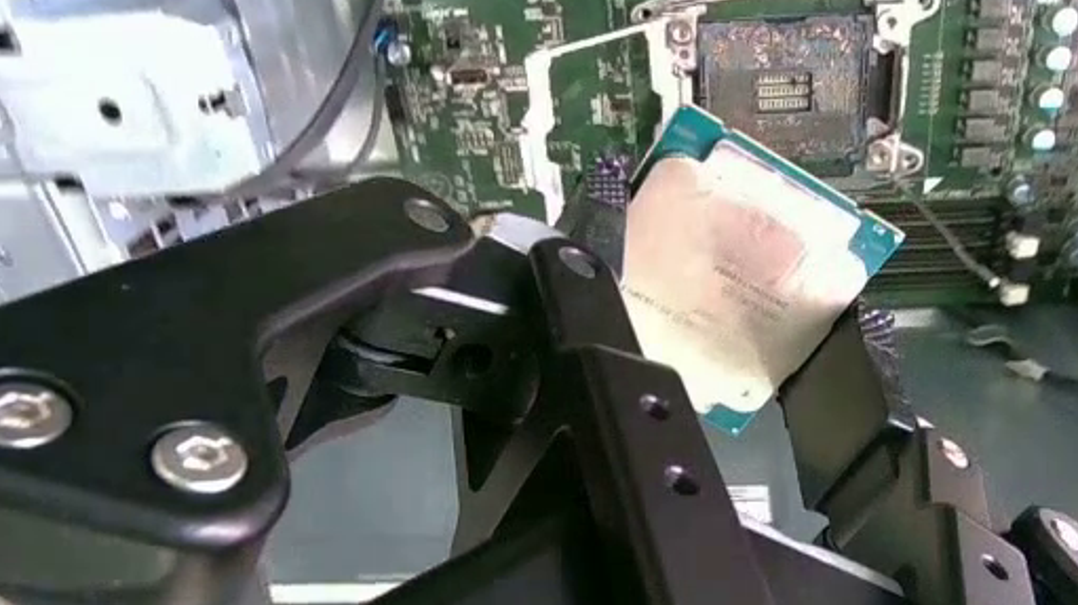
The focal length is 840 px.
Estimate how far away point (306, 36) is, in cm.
30.5
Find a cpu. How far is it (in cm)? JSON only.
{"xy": [754, 260], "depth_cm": 14.2}
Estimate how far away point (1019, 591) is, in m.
0.091
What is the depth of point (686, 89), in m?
0.289
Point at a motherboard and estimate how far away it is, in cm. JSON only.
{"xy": [496, 47], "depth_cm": 29.1}
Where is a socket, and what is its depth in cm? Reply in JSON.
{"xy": [787, 64], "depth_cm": 28.8}
